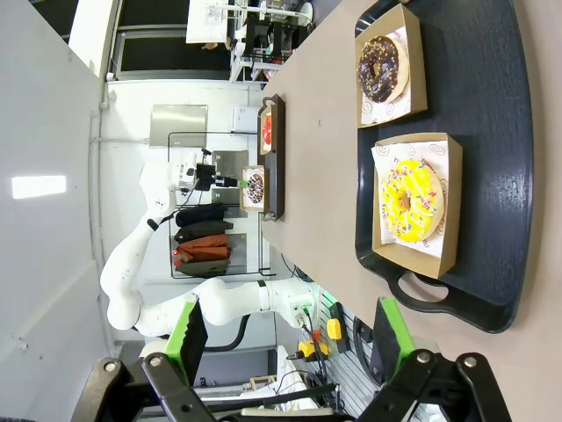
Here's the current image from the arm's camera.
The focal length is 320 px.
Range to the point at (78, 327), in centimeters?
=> 298.8
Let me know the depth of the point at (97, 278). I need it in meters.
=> 3.856
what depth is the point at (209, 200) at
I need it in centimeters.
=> 457.0
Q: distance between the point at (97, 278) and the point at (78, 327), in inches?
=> 39.0
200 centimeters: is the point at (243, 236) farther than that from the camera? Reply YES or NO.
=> YES
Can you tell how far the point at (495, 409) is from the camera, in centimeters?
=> 6.7
